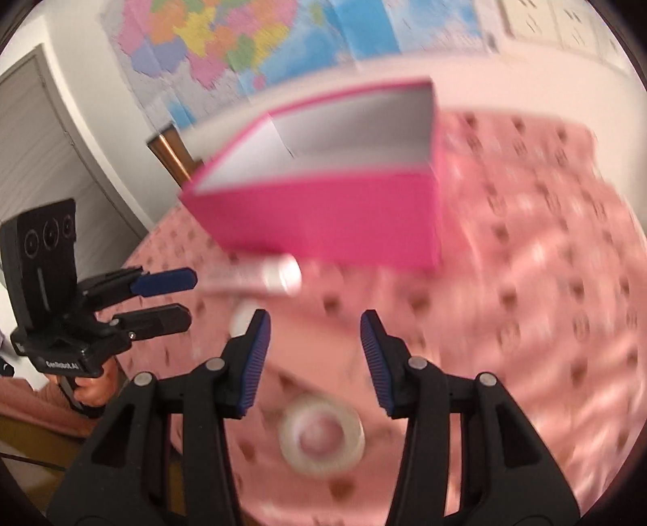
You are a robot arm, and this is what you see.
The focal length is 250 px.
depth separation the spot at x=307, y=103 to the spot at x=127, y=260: 34.0 in
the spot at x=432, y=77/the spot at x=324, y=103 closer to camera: The spot at x=432, y=77
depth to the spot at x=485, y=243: 7.7 in
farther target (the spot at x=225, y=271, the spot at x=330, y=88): The spot at x=330, y=88
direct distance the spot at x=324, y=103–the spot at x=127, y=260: 58.5 in
